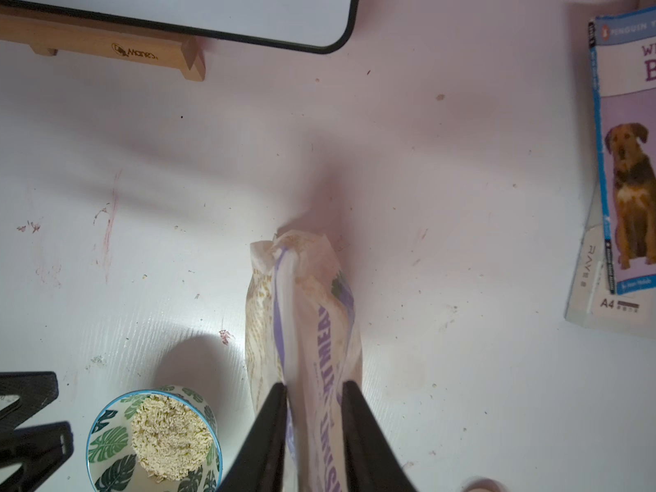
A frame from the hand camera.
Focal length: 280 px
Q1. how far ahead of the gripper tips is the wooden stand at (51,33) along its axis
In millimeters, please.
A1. 210 mm.

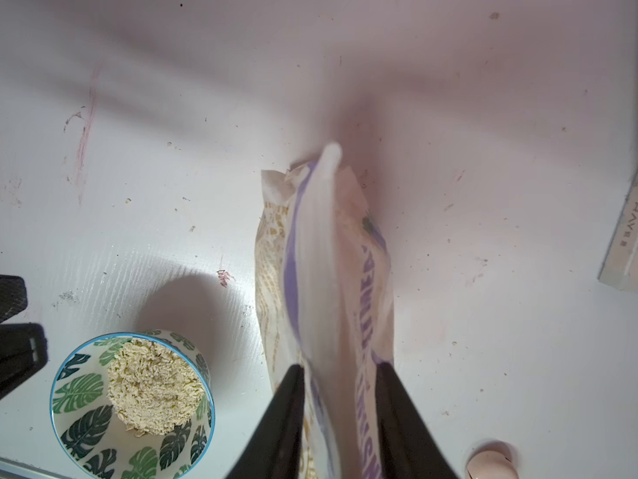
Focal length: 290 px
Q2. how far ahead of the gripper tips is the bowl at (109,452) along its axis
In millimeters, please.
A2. 69 mm.

